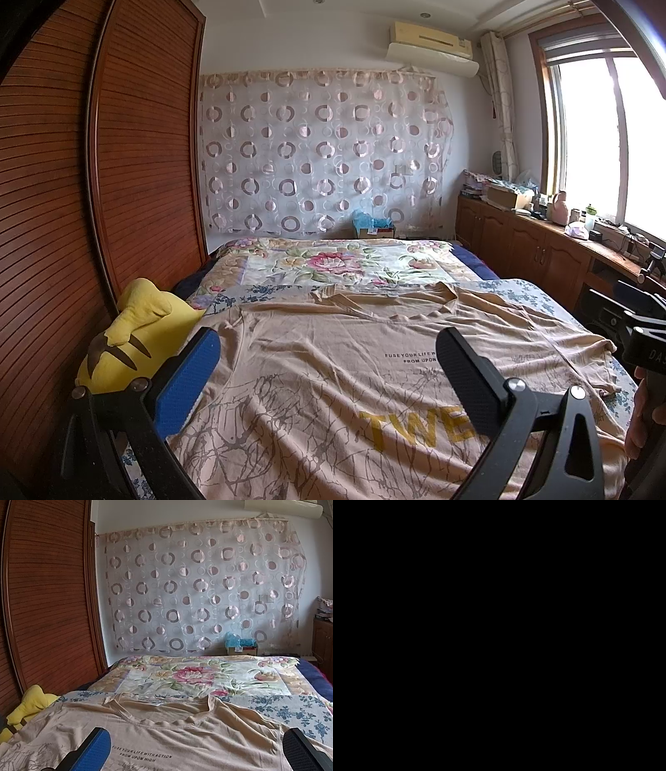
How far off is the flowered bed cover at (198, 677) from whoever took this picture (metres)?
1.20 m
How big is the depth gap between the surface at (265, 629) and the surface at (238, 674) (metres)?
0.78 m
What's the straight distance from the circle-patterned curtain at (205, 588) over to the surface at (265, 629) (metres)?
0.77 m
